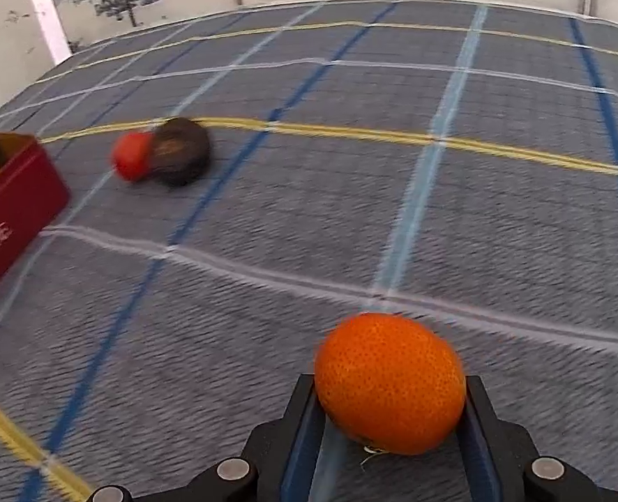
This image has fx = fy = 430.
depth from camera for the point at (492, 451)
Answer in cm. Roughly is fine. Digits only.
7
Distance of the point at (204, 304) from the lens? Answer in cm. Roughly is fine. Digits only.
17
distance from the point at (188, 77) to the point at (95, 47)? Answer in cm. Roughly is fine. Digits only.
46
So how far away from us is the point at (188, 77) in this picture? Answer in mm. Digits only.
375
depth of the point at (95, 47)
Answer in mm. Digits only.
663
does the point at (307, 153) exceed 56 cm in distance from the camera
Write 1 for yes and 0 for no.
0
